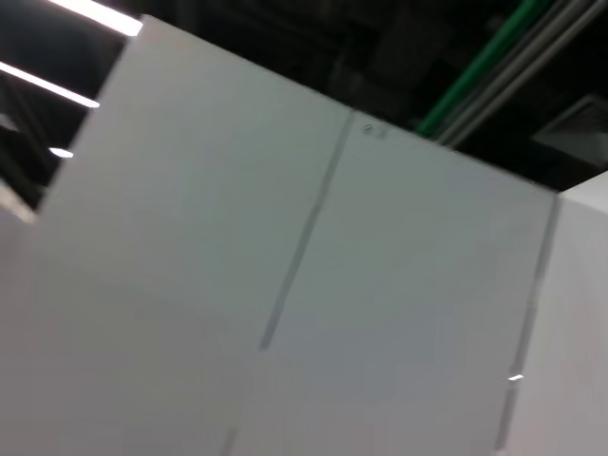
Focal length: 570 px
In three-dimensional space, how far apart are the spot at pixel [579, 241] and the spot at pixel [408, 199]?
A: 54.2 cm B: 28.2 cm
B
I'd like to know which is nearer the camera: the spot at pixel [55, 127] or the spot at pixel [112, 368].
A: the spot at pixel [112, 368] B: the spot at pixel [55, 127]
A
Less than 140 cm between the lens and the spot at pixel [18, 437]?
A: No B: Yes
B
